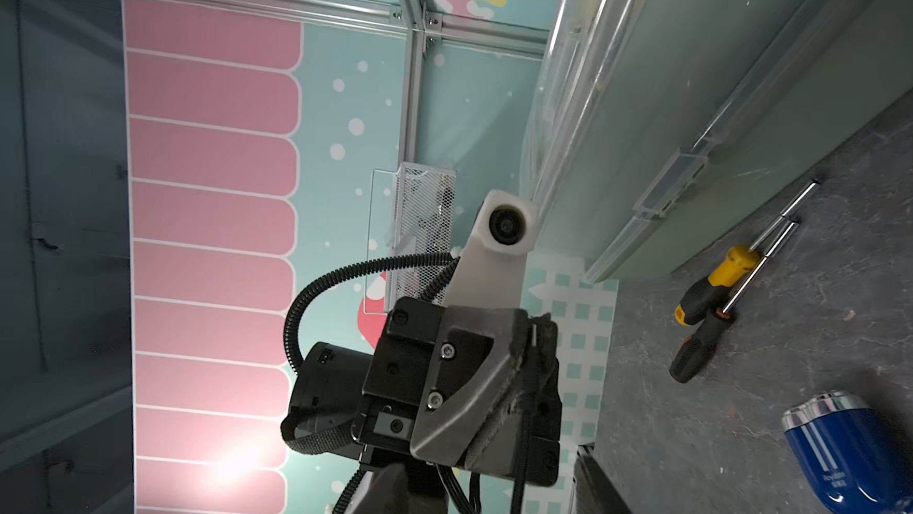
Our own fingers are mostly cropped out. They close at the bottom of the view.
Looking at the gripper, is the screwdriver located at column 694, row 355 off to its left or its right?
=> right
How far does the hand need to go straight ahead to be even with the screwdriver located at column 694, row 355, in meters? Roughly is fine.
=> 0.26
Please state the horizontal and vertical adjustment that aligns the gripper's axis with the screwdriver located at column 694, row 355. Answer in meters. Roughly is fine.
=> right by 0.23 / down by 0.14
